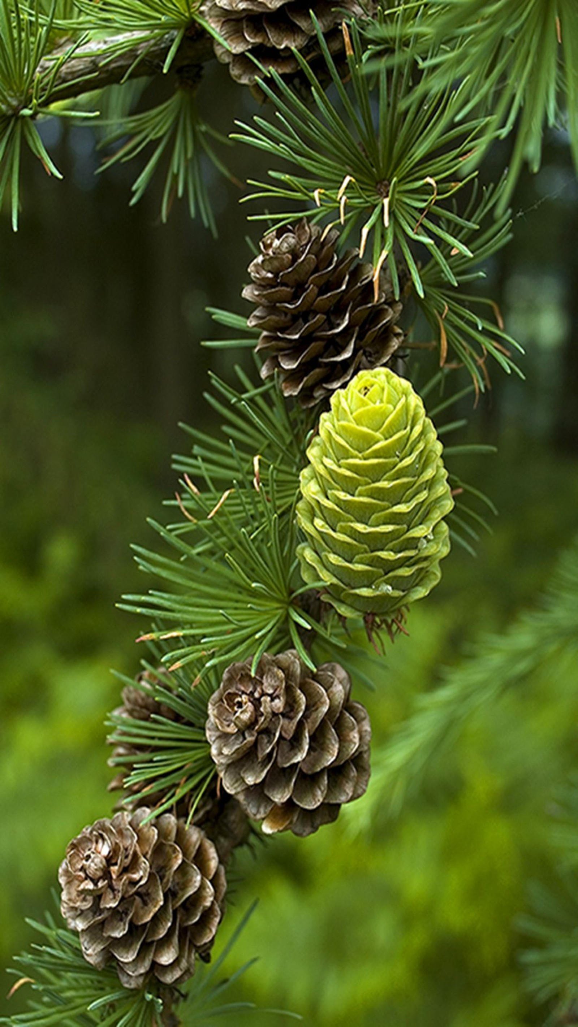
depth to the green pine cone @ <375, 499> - 16.5cm
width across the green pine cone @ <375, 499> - 2.0cm
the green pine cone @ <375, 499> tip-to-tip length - 3.2cm
